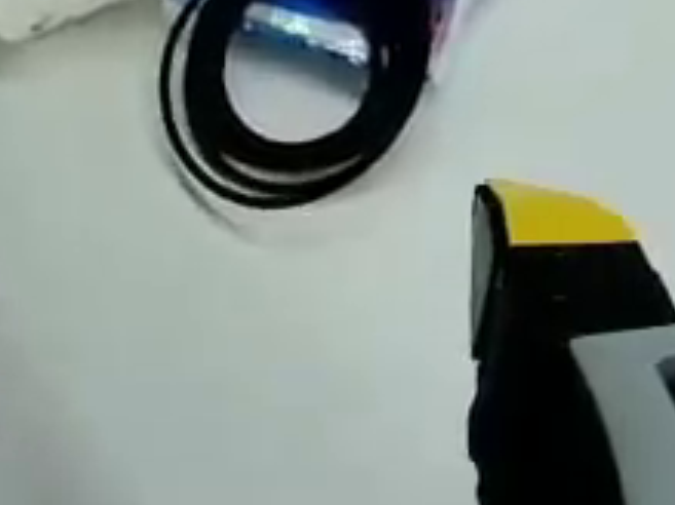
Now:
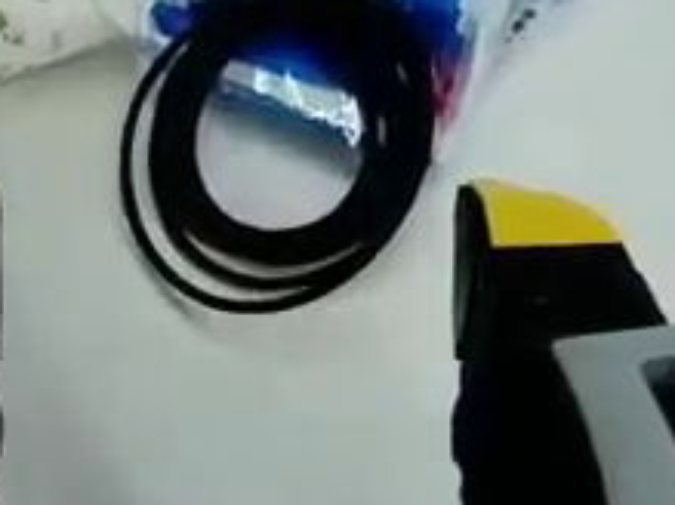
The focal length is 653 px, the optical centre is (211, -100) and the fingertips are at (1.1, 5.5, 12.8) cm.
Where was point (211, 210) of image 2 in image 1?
[238, 128]
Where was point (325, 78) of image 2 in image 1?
[334, 14]
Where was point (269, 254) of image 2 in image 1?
[290, 163]
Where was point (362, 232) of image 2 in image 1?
[370, 139]
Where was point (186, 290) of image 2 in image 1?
[218, 191]
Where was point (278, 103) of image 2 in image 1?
[294, 37]
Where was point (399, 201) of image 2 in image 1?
[401, 110]
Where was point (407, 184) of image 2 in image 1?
[408, 97]
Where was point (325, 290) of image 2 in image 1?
[339, 186]
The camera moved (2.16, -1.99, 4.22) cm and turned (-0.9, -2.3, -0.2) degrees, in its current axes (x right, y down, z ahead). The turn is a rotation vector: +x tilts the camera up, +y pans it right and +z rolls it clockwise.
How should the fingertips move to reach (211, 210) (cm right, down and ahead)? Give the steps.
In image 1: (238, 128)
Lens distortion: too large to triangulate
Depth ~ 20.8 cm
Right of the camera ~ 0.0 cm
Down from the camera ~ 10.8 cm
Offset = (right, down, depth) - fingertips = (0.0, 10.8, 20.8) - (1.1, 5.5, 12.8) = (-1.1, 5.3, 8.0) cm
Would closing now pinch that exact spot? no
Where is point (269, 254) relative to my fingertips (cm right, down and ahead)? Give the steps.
In image 1: (290, 163)
Lens distortion: too large to triangulate
Depth ~ 19.2 cm
Right of the camera ~ 1.9 cm
Down from the camera ~ 11.7 cm
Offset = (right, down, depth) - fingertips = (1.9, 11.7, 19.2) - (1.1, 5.5, 12.8) = (0.8, 6.2, 6.4) cm
Would closing now pinch that exact spot? no
